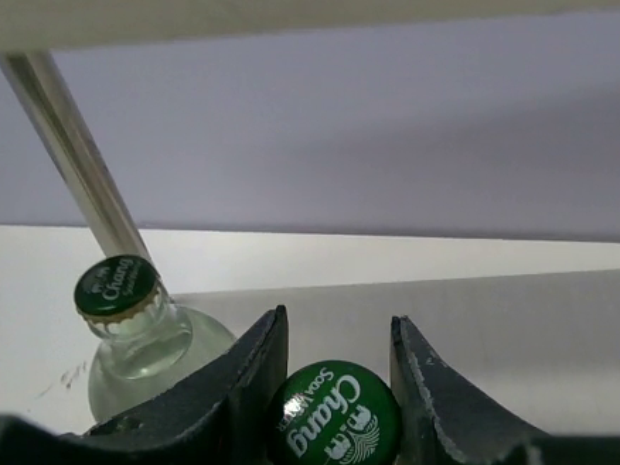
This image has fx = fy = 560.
### Judging by depth only, is the surface at 613,404 nearer to the viewer than the surface at 101,38?
Options: Yes | No
No

### Need depth of the surface at 79,55 from the camera.
Options: 25.3 centimeters | 156.4 centimeters | 85.2 centimeters | 46.4 centimeters
46.4 centimeters

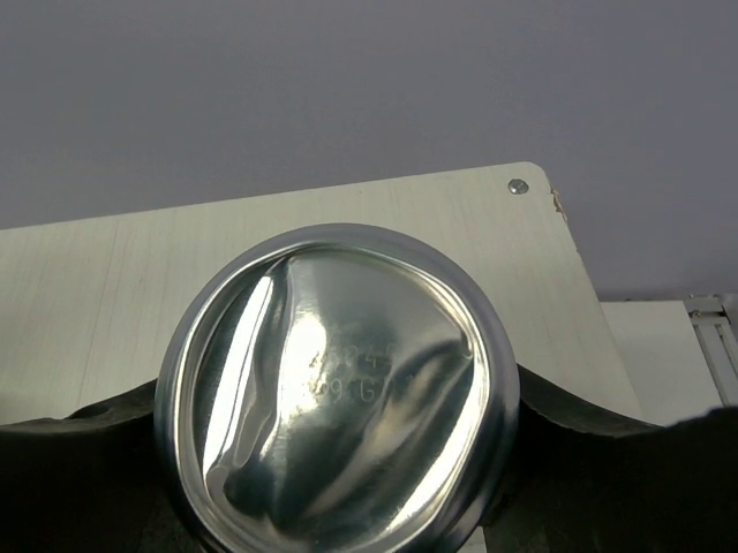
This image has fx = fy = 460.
### Judging by depth only, is the surface at 449,177 nearer to the viewer than the surface at 644,380?
Options: No | Yes
Yes

### Need depth of the surface at 483,265 from the camera.
Options: 24.3 centimeters | 49.5 centimeters
24.3 centimeters

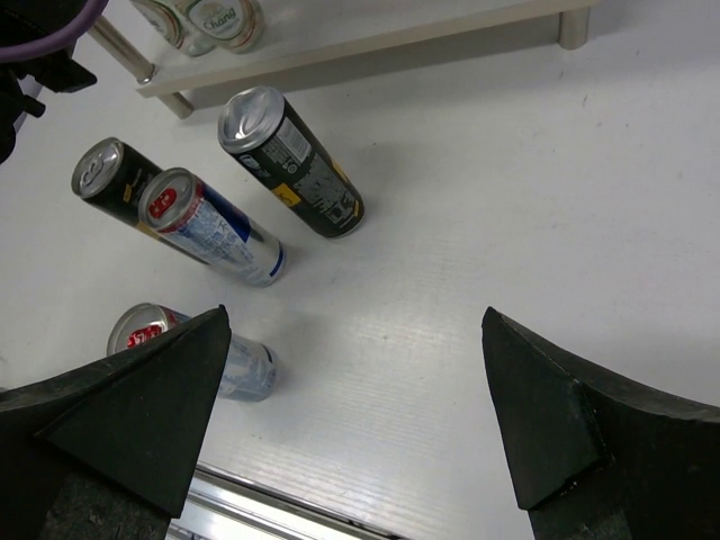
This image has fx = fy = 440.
### Judging by depth only, is the surface at 486,518 nearer to the viewer than the surface at 577,503?
Options: Yes | No
No

### Need depth of the surface at 485,235 from the camera.
Options: 19.0 centimeters | 137.8 centimeters | 36.7 centimeters | 71.2 centimeters
36.7 centimeters

